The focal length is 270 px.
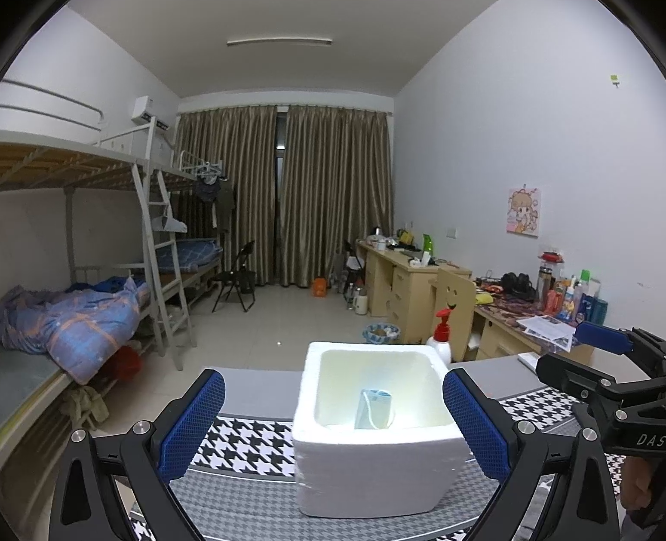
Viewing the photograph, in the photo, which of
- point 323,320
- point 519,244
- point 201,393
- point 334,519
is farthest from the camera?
point 323,320

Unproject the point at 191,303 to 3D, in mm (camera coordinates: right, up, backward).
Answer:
(-1614, -346, -2691)

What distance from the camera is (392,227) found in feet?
12.743

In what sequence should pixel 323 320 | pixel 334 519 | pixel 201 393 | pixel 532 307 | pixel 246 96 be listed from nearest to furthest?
pixel 201 393 → pixel 334 519 → pixel 532 307 → pixel 323 320 → pixel 246 96

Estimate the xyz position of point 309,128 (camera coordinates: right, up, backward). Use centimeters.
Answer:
(-34.2, 209.4, -348.5)

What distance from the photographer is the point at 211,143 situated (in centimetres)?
332.9

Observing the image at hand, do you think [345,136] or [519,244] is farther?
[345,136]

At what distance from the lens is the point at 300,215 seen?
3.712 metres

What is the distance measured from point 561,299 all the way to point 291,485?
1397 mm

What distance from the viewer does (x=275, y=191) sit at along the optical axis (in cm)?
370.4

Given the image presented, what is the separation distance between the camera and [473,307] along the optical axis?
42.13 inches

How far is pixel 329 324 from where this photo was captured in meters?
2.626

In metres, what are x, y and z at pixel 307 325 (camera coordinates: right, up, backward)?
(-0.255, -0.544, -2.573)

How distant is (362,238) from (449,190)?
70.35 inches

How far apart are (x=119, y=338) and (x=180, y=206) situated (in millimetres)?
3083

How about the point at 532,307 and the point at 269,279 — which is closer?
the point at 532,307

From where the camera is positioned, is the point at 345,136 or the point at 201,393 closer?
the point at 201,393

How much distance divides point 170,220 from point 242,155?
2166 mm

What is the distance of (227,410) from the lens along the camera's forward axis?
15.63 inches

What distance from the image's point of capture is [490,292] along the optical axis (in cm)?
127.6

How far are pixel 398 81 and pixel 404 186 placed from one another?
1.622m

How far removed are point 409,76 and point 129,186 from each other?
3709mm

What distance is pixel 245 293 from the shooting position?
339.1 cm
